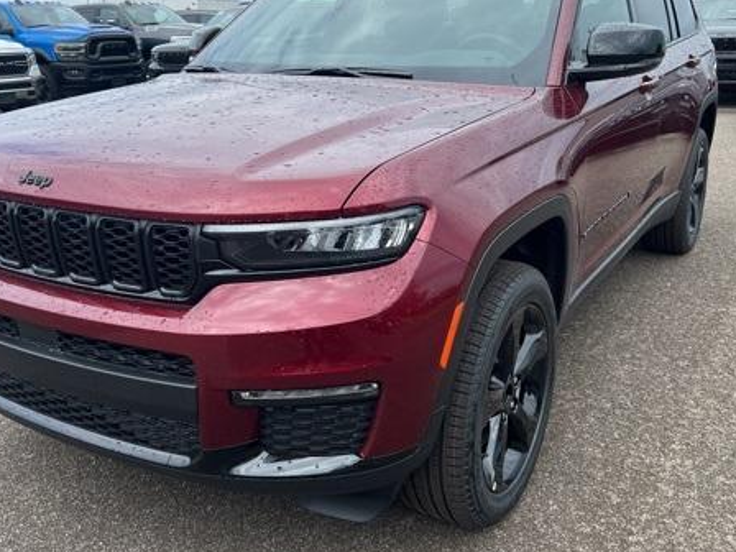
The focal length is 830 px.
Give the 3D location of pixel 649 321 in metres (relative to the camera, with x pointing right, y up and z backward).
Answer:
(1.41, -0.22, -4.17)

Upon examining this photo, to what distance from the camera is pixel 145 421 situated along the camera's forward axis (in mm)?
2116

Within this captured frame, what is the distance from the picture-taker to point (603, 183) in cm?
318

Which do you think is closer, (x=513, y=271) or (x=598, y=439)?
(x=513, y=271)

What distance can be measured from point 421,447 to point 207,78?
1.85 m

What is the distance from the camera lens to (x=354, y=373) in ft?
6.20

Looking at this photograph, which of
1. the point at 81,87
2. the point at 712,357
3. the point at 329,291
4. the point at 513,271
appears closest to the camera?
the point at 329,291

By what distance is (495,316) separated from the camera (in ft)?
7.33

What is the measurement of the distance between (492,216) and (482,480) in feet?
2.45

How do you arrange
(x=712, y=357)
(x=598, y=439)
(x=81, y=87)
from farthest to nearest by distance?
(x=81, y=87)
(x=712, y=357)
(x=598, y=439)

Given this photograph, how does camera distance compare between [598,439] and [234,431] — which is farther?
[598,439]

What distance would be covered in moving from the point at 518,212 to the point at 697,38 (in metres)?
3.44

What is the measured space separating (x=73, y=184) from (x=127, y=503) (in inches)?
45.0

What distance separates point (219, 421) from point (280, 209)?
0.52 metres

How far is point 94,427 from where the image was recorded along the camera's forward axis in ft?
7.29

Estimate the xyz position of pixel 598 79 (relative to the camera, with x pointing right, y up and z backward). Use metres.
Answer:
(0.81, 0.69, -2.91)

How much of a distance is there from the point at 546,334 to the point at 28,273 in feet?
5.11

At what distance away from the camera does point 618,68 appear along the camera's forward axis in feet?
9.38

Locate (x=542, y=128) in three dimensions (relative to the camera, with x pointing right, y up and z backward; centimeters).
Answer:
(55, 46, -259)

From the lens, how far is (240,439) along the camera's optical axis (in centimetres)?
199

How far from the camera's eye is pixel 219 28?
13.2 ft

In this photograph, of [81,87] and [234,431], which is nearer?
[234,431]

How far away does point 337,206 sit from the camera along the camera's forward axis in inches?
74.0
